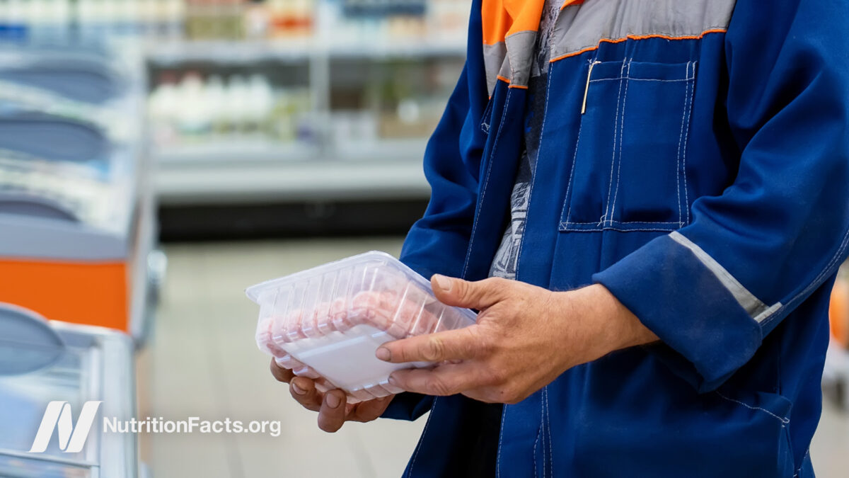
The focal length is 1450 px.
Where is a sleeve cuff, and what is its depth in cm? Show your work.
Pixel: (689, 309)
Endpoints: (632, 253), (746, 362)
Apparent span = sqrt((746 - 632)^2 + (362 - 253)^2) = 158 px
Physical span: about 13.6 cm
Distance = focal length * physical span / apparent span = 1450 * 13.6 / 158 = 124.8 cm
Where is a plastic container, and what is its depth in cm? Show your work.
Pixel: (349, 321)
Endpoints: (257, 331), (472, 312)
Apparent span = sqrt((472 - 257)^2 + (331 - 312)^2) = 216 px
Physical span: about 19.5 cm
Distance = focal length * physical span / apparent span = 1450 * 19.5 / 216 = 130.9 cm
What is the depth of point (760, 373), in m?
1.326
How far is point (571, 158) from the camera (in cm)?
138.6
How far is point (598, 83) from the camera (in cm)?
136.4
